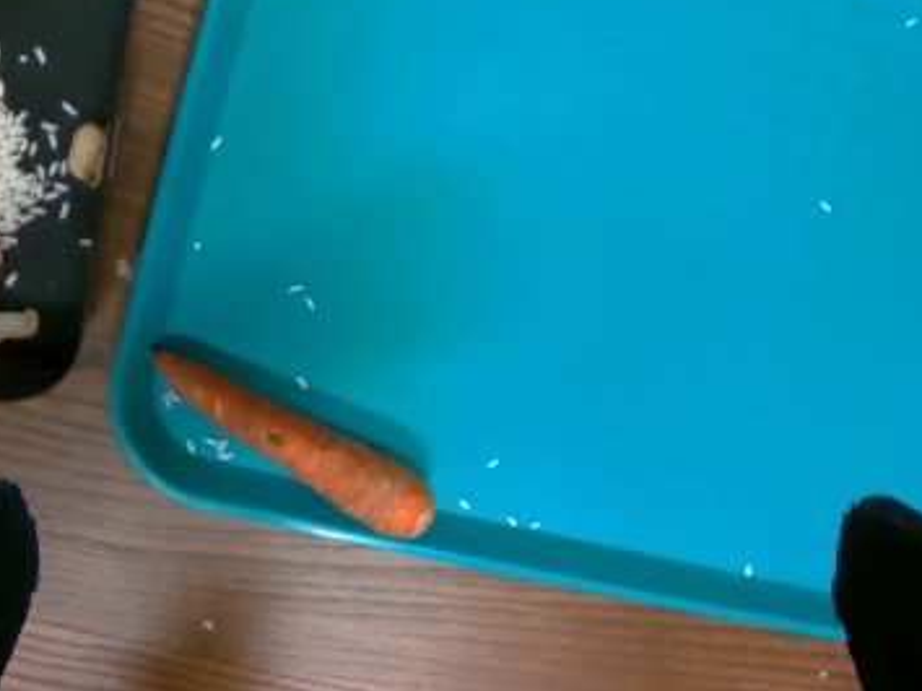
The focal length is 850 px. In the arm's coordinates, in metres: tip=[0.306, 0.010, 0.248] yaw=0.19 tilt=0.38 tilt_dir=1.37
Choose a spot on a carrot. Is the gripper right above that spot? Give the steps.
Carrot: pixel (297, 442)
Spot straight below the gripper: (341, 247)
Gap right in the picture ≈ -0.017 m
Gap up in the picture ≈ -0.074 m
Picture right, in the arm's axes = (cos(yaw), sin(yaw)) = (cos(0.19), sin(0.19)) = (0.982, 0.189)
Picture up, in the arm's axes = (-sin(yaw), cos(yaw)) = (-0.189, 0.982)
Move = gap right × picture right + gap up × picture up = -0.017 × (0.982, 0.189) + (-0.074) × (-0.189, 0.982) = (-0.003, -0.076) m
Goal = tip + move = (0.306, 0.010) + (-0.003, -0.076) = (0.303, -0.066) m
Distance to move = √((-0.003)² + (-0.076)²) = 0.076 m
Lined up (within 0.02 m)? 0.076 ≥ 0.02, so no
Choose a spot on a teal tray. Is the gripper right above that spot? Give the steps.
Teal tray: pixel (647, 151)
Spot straight below the gripper: (341, 247)
Gap right in the picture ≈ 0.129 m
Gap up in the picture ≈ 0.040 m
Picture right, in the arm's axes = (cos(yaw), sin(yaw)) = (cos(0.19), sin(0.19)) = (0.982, 0.189)
Picture up, in the arm's axes = (-sin(yaw), cos(yaw)) = (-0.189, 0.982)
Move = gap right × picture right + gap up × picture up = 0.129 × (0.982, 0.189) + 0.040 × (-0.189, 0.982) = (0.119, 0.064) m
Goal = tip + move = (0.306, 0.010) + (0.119, 0.064) = (0.425, 0.074) m
Distance to move = √(0.119² + 0.064²) = 0.135 m
Lined up (within 0.02 m)? 0.135 ≥ 0.02, so no
